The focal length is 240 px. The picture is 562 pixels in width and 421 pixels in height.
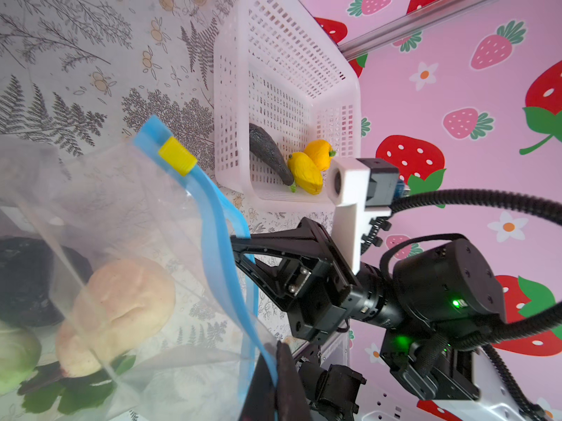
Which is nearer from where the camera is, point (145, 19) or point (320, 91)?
point (145, 19)

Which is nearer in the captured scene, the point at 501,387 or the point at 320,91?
the point at 501,387

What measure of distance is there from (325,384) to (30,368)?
17.65 inches

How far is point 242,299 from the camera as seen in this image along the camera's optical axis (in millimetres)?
101

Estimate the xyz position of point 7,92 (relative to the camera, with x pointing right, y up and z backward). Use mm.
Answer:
(-225, 91, -192)

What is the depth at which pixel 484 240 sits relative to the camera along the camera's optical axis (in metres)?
0.557

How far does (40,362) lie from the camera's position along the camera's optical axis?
18.5 cm

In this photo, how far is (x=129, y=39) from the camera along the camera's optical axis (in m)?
0.264

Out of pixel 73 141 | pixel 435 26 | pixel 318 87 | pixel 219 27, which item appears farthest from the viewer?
pixel 435 26

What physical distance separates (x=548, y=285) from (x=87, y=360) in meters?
0.787

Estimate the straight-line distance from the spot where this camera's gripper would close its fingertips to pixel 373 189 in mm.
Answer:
136

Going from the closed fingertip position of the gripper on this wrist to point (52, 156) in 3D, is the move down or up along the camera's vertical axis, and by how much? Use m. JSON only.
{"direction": "up", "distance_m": 0.101}

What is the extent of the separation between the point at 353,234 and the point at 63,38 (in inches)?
12.33

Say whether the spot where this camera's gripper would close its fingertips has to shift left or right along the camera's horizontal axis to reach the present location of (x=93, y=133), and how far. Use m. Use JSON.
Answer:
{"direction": "left", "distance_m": 0.187}

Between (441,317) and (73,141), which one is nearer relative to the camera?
(441,317)

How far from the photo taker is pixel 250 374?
35.2cm

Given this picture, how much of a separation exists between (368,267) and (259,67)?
0.358 m

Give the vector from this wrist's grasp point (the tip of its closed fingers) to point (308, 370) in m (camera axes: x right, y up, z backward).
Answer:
(0.062, -0.266, -0.400)

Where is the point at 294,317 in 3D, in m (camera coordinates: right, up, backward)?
(0.012, -0.090, -0.207)

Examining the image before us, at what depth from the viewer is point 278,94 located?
1.521ft

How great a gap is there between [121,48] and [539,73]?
739 millimetres

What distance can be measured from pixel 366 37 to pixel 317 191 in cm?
48.1

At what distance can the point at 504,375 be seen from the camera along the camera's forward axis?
243 mm

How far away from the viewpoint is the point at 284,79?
460 mm

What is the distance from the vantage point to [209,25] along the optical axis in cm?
34.8

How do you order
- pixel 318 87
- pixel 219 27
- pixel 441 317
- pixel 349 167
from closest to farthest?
pixel 349 167 → pixel 441 317 → pixel 219 27 → pixel 318 87

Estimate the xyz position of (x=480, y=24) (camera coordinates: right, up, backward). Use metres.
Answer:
(0.444, 0.386, -0.554)
